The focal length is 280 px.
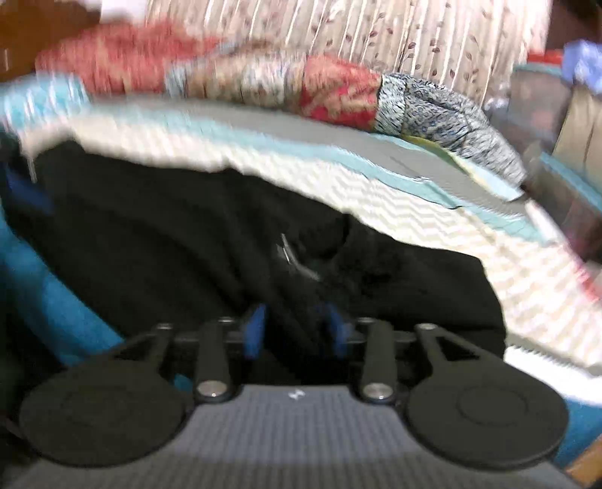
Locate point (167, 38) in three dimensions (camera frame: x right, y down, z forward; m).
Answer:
(-0.596, -0.938, 0.965)

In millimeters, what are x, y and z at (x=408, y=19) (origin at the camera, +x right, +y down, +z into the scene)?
(548, -1067, 965)

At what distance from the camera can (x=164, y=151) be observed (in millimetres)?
491

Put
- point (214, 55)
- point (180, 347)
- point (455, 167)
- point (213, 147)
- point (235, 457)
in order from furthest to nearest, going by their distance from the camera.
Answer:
point (214, 55)
point (455, 167)
point (213, 147)
point (180, 347)
point (235, 457)

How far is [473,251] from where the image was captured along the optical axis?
366 millimetres

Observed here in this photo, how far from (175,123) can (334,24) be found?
3.271ft

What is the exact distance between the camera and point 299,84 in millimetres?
720

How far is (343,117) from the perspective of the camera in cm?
74.2

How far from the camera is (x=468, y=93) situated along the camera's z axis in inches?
42.88

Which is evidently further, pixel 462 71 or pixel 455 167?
pixel 462 71

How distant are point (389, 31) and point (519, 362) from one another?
142.5 cm

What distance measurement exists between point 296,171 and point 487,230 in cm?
37.6

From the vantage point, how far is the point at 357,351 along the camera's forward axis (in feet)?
0.274

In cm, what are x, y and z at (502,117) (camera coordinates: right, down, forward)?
(94.9, -56.0, 94.3)

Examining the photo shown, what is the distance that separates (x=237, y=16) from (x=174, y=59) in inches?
19.20

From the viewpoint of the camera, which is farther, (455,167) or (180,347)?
(455,167)

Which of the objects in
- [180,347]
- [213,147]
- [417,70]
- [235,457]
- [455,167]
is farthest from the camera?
[417,70]

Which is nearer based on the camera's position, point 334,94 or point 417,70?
point 334,94

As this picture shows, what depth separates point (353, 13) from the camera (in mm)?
1011

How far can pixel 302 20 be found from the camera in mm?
1070

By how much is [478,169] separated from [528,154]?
0.288 metres

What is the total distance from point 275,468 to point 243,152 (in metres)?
0.556

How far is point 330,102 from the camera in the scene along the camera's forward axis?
0.730m
